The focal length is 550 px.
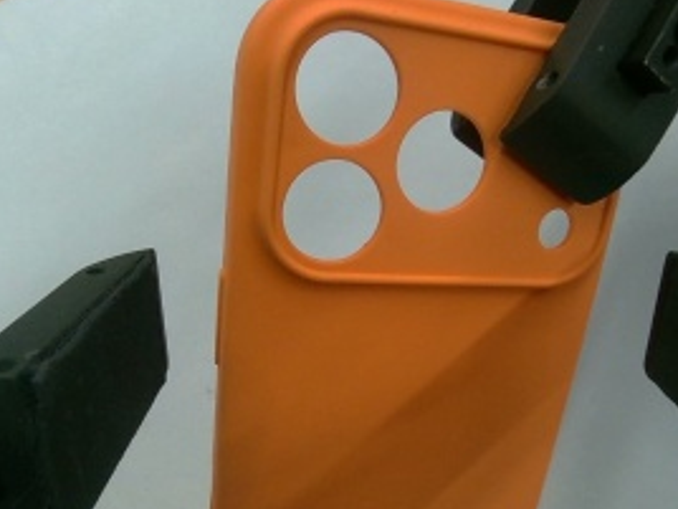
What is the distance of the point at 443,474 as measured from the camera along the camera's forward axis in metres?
0.096

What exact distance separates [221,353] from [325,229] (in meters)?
0.172

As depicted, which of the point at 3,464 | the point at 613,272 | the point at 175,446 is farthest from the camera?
the point at 613,272

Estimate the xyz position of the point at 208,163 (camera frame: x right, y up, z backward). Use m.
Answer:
(-0.063, 0.044, -0.267)

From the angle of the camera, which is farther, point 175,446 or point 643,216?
point 643,216

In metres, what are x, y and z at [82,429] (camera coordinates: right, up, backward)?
(-0.036, -0.025, -0.078)

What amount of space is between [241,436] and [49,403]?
2.8 centimetres

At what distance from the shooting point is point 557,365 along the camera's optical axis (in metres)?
0.097

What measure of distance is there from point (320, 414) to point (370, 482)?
0.018 metres

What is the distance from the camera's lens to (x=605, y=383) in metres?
0.219

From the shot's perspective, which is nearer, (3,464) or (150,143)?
(3,464)

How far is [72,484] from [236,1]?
0.333 meters

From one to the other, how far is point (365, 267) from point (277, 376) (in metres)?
0.021

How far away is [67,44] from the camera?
30.8cm

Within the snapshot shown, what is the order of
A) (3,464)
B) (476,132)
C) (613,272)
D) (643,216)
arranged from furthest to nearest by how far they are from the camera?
(643,216) → (613,272) → (476,132) → (3,464)

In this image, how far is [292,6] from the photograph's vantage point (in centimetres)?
7.2

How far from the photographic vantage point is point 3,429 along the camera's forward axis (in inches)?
2.71

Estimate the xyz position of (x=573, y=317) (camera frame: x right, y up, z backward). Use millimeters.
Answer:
(41, -11, -95)

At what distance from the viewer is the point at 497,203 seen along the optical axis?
0.086 meters

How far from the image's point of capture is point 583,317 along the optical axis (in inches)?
3.77

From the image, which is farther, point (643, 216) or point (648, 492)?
point (643, 216)

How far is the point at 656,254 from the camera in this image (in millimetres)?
260

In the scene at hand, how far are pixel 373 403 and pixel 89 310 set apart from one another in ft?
0.152
